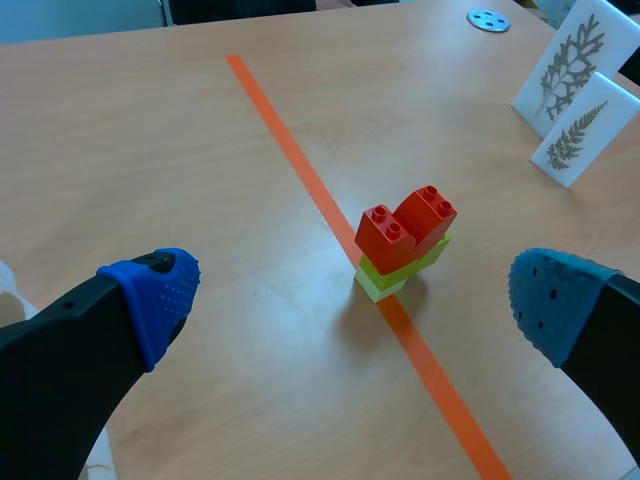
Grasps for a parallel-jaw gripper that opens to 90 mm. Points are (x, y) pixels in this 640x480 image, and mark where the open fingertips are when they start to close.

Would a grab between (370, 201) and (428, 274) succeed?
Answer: Yes

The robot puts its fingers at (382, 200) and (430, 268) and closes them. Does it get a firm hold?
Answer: Yes

